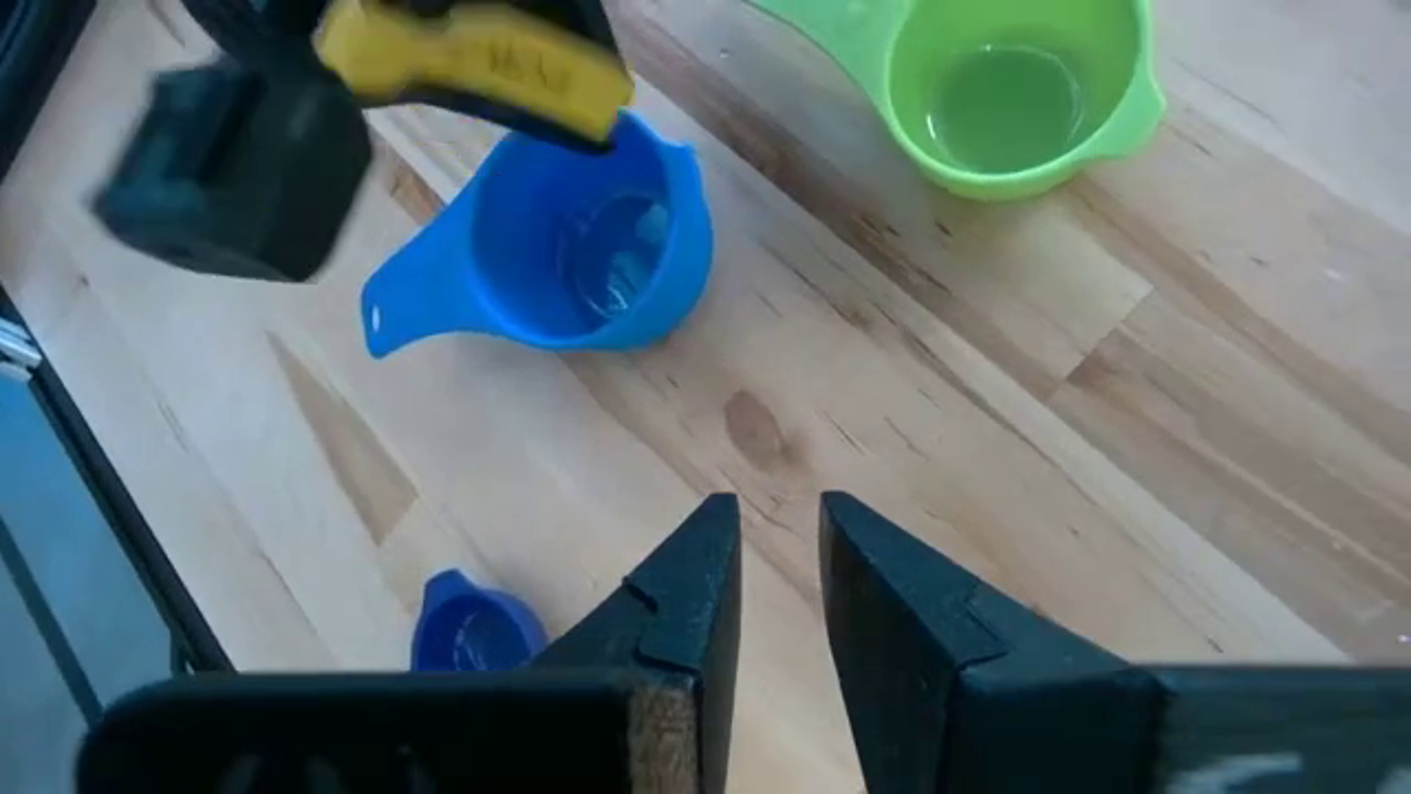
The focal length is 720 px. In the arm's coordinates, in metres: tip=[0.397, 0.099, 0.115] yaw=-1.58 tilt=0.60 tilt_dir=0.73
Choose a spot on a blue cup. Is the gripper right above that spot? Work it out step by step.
Blue cup: pixel (556, 263)
Where the gripper would land: (921, 486)
Error right in the picture ≈ -0.125 m
Error up in the picture ≈ 0.078 m
Picture right, in the arm's axes = (cos(yaw), sin(yaw)) = (cos(-1.58), sin(-1.58)) = (-0.009, -1.000)
Picture up, in the arm's axes = (-sin(yaw), cos(yaw)) = (1.000, -0.009)
Move = error right × picture right + error up × picture up = -0.125 × (-0.009, -1.000) + 0.078 × (1.000, -0.009) = (0.079, 0.124) m
Target = tip + move = (0.397, 0.099) + (0.079, 0.124) = (0.476, 0.223) m
Distance to move = √(0.079² + 0.124²) = 0.147 m
Lined up (within 0.02 m)? 0.147 ≥ 0.02, so no
